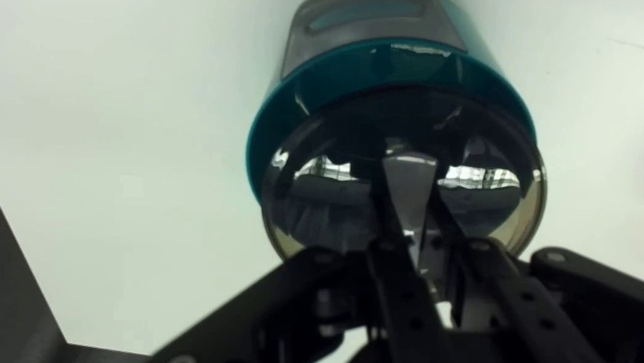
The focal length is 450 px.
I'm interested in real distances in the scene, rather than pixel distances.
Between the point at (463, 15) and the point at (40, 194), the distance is 30.1 centimeters.
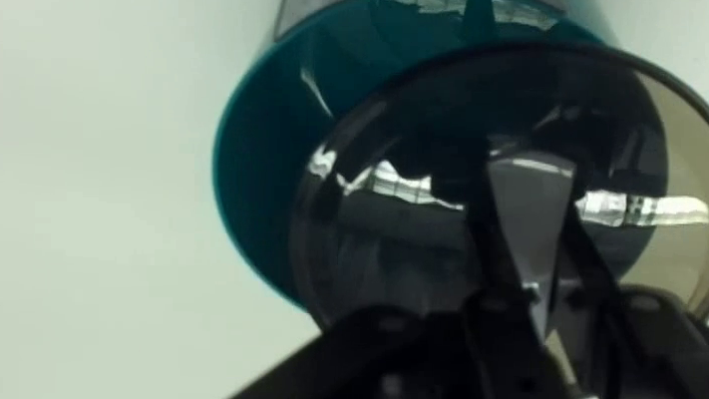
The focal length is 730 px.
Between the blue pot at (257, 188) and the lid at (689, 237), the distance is 10.3 centimeters.
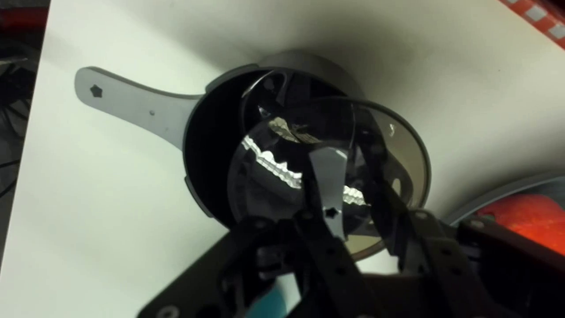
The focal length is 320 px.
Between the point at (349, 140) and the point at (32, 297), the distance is 48.0 centimeters.
